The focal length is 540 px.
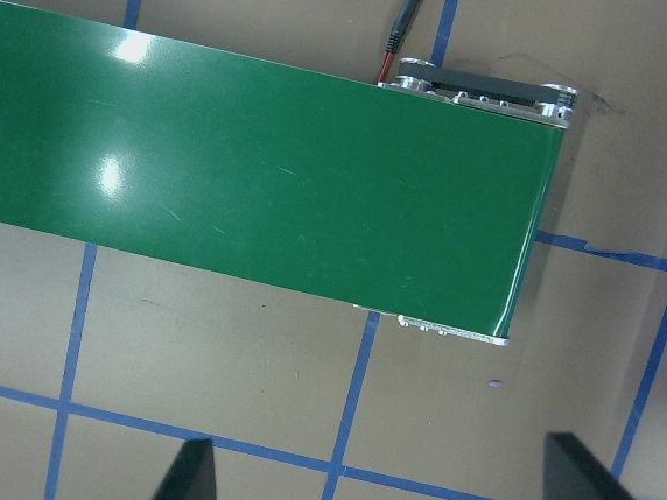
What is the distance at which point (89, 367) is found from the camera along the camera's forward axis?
1.548 ft

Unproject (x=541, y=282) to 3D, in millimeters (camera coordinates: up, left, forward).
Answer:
(-27, -172, 444)

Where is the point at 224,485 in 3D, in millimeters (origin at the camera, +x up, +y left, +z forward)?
(-210, 97, 482)

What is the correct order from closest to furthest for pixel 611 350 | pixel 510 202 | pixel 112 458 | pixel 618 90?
pixel 510 202
pixel 618 90
pixel 611 350
pixel 112 458

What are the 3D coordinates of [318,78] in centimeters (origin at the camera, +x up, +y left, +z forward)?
(11.5, 1.0, 36.1)

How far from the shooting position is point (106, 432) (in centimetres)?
48.0

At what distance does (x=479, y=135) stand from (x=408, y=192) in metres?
0.061

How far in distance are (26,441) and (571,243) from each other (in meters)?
0.504

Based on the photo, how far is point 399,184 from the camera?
0.370 m

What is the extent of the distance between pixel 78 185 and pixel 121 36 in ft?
0.350

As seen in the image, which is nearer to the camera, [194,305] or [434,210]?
[434,210]

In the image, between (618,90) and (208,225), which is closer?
(208,225)

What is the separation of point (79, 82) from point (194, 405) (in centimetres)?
27.6

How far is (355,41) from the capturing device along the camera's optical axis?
423 mm

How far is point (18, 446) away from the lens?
19.12 inches

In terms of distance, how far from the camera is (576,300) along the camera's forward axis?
1.459 feet

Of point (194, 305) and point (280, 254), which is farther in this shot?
point (194, 305)

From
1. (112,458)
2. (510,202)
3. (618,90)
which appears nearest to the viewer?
(510,202)

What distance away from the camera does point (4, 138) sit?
1.236 feet

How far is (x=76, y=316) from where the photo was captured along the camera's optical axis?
1.528ft

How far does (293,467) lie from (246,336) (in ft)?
0.412

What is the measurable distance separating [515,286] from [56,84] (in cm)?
34.8

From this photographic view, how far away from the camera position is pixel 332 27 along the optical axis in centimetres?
42.2
